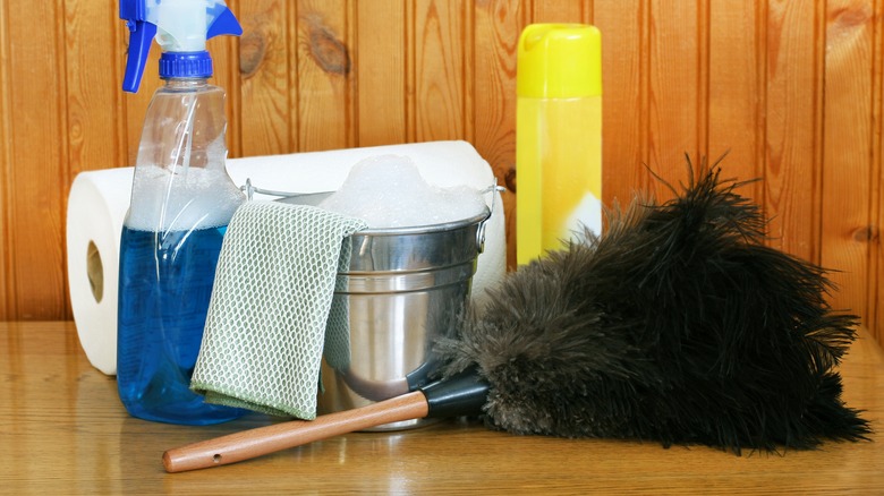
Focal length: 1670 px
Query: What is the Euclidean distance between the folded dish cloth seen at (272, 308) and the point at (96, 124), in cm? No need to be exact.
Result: 39
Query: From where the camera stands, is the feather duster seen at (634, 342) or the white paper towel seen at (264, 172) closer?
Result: feather duster
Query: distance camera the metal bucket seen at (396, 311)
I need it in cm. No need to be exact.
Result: 98
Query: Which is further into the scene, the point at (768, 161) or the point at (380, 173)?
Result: point at (768, 161)
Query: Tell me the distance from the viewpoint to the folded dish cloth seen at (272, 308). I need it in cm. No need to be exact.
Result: 96
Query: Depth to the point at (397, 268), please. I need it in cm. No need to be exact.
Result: 97
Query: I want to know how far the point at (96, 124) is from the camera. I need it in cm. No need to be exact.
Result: 128
